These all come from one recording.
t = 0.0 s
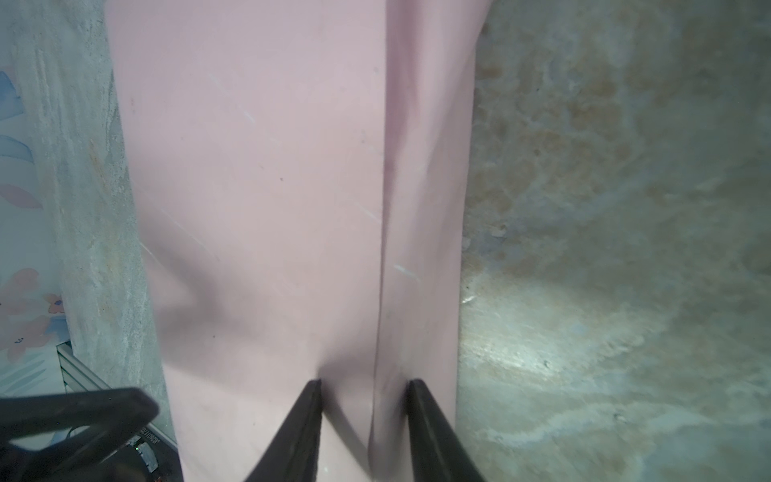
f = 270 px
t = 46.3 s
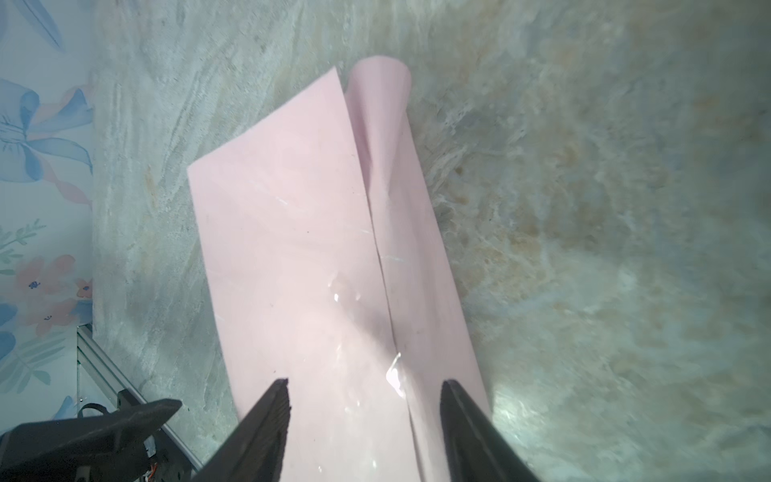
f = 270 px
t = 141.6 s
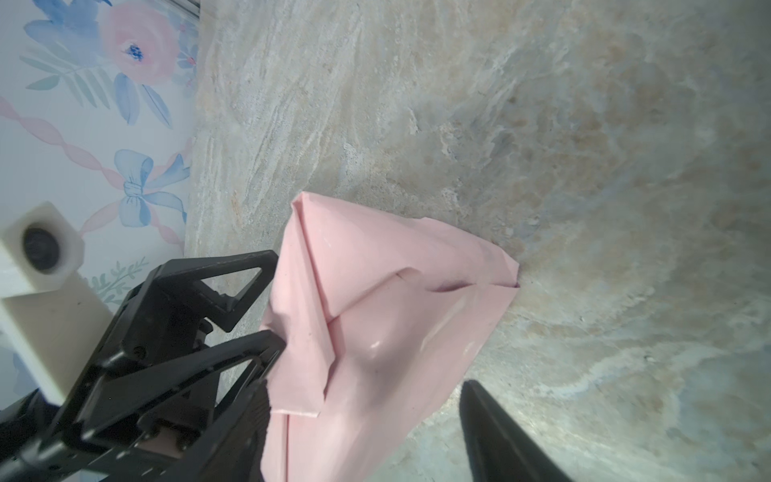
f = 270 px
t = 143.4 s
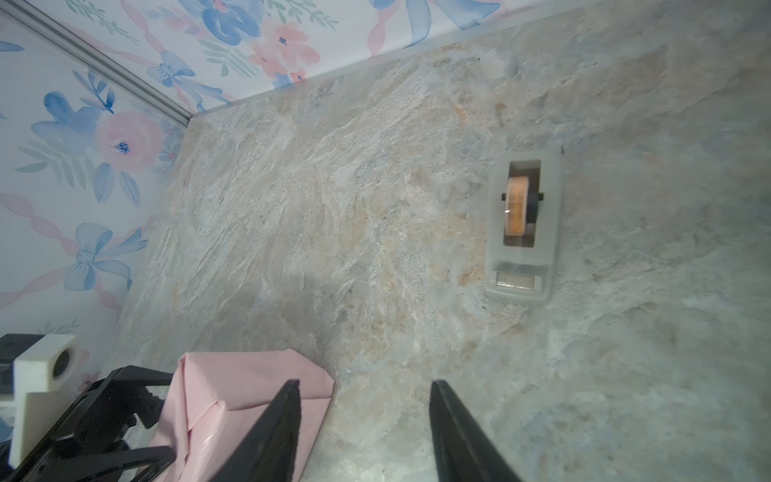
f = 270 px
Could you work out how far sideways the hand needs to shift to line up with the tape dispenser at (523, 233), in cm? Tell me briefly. From here, 13 cm right.
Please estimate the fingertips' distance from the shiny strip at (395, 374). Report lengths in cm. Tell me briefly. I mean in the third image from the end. Estimated at 2 cm.
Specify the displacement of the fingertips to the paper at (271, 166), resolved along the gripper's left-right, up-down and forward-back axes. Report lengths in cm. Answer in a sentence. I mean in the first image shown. Travel 3 cm left, 7 cm up and 2 cm forward.
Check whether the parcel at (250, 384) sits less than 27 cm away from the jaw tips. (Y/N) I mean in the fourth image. Y.
